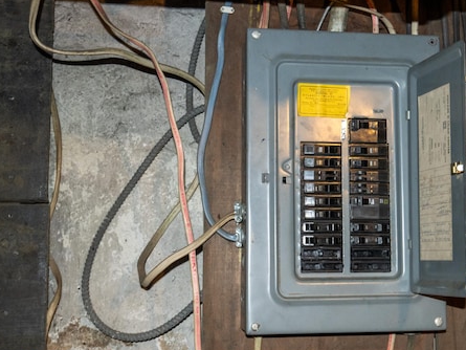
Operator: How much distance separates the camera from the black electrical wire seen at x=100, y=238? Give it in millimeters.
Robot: Approximately 2052 mm.
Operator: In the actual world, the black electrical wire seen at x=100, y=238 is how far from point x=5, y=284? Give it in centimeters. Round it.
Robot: Approximately 19 cm.
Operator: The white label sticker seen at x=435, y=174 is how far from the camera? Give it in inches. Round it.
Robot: About 74 in.
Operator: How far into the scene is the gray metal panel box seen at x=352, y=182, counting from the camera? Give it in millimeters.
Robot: 1947 mm or so.
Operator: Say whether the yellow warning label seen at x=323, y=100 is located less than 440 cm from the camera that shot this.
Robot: Yes
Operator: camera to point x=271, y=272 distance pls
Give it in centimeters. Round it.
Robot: Looks like 192 cm.
